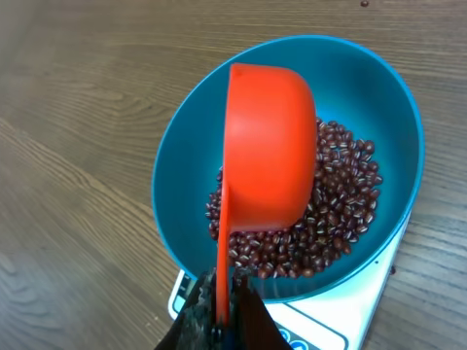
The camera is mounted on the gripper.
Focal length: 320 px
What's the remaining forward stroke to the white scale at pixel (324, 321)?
8.1 centimetres

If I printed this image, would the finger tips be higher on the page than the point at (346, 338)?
Yes

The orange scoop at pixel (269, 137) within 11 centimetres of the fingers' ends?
Yes

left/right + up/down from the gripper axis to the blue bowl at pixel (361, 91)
Right by 8.4 centimetres, then up by 3.4 centimetres

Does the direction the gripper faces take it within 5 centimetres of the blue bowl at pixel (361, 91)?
No

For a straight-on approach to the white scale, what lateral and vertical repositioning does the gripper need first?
Right by 6.2 centimetres, then down by 10.9 centimetres

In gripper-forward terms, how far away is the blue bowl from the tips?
13.8 centimetres

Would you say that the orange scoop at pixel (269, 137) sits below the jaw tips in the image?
No

